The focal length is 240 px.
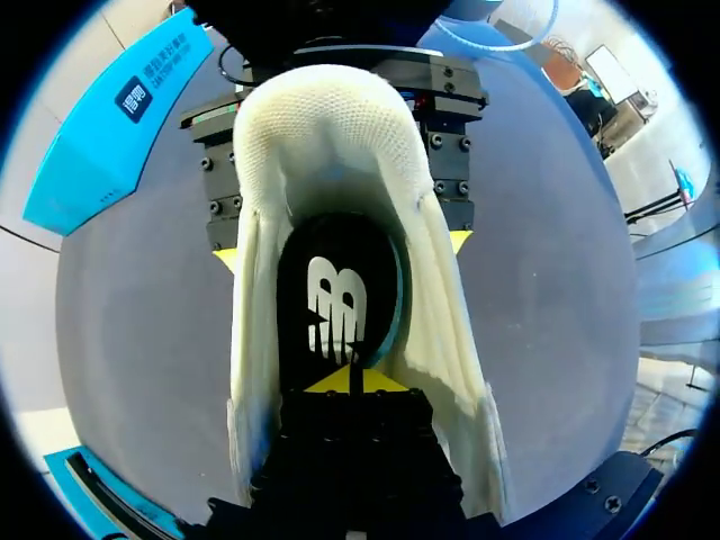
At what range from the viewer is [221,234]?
0.09 meters

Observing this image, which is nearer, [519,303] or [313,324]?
[313,324]

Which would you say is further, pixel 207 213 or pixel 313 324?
pixel 207 213

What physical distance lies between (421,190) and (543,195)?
195 millimetres

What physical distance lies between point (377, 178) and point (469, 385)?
0.227ft

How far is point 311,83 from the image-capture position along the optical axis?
3.9cm

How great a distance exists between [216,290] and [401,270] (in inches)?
5.26

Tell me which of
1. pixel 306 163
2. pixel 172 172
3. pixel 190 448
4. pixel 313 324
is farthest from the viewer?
pixel 172 172

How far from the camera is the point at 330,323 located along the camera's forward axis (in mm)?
98

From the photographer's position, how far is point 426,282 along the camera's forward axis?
0.229 feet

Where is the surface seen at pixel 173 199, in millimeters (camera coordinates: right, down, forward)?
(-174, -72, 167)

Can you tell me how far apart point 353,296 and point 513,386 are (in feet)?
0.48

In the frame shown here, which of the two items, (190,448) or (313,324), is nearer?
(313,324)

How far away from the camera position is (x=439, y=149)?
0.279 feet

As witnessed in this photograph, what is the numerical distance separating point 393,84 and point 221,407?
215 mm

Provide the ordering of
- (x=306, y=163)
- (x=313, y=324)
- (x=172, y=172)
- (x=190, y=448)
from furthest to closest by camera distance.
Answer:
1. (x=172, y=172)
2. (x=190, y=448)
3. (x=313, y=324)
4. (x=306, y=163)

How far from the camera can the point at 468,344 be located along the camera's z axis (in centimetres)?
6.2

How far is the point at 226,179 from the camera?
83 mm

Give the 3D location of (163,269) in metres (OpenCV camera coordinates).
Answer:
(-0.167, -0.005, 0.155)

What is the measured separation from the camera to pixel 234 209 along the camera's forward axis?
89 mm

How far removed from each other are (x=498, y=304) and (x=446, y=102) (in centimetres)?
13.5

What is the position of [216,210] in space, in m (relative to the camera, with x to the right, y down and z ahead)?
(-0.060, -0.028, 0.086)

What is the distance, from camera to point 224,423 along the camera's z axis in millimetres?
134
